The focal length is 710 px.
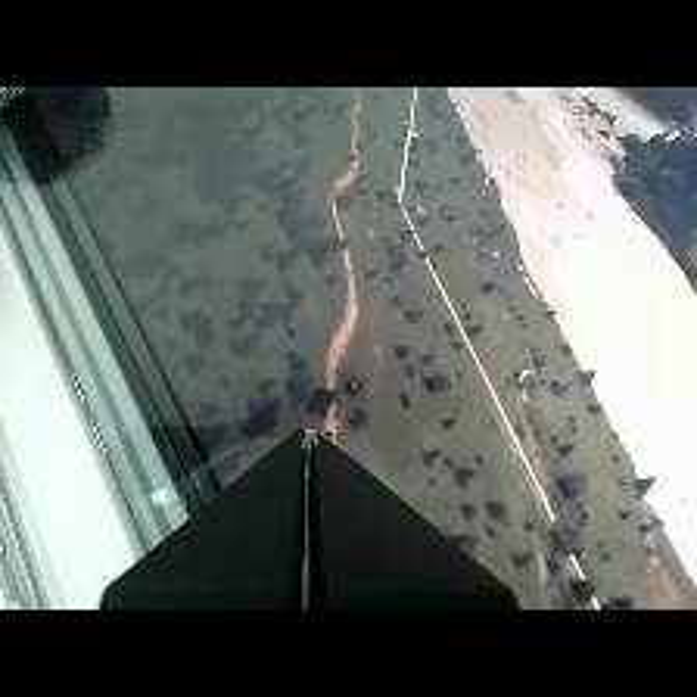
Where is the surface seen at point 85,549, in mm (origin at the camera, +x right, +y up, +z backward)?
(-157, -119, -519)

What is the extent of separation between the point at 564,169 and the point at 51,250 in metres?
0.430

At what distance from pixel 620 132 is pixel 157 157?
363mm

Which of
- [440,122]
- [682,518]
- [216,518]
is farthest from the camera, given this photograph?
[440,122]

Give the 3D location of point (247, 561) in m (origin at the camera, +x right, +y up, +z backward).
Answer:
(-0.008, -0.026, -0.104)

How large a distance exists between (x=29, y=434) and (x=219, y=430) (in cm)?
17.8

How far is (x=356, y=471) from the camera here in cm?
14.2

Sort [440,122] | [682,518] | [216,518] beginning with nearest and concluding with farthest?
[216,518] < [682,518] < [440,122]

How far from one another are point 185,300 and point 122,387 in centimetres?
8.3

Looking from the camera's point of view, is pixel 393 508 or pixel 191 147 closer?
pixel 393 508

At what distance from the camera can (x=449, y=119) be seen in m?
0.505

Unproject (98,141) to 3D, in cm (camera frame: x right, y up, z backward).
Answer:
(-18.5, 22.3, -64.9)

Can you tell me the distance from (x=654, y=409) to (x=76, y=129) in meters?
0.551

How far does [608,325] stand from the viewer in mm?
417

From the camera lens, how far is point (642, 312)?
41.3cm

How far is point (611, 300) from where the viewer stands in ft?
1.384

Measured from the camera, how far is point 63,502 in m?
0.540

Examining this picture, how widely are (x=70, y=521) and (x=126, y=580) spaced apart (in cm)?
46.5

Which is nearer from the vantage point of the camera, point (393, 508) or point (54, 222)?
point (393, 508)

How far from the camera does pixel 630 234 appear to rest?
1.421ft

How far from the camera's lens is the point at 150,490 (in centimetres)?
51.0

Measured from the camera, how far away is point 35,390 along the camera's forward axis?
587 mm

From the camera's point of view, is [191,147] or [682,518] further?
[191,147]
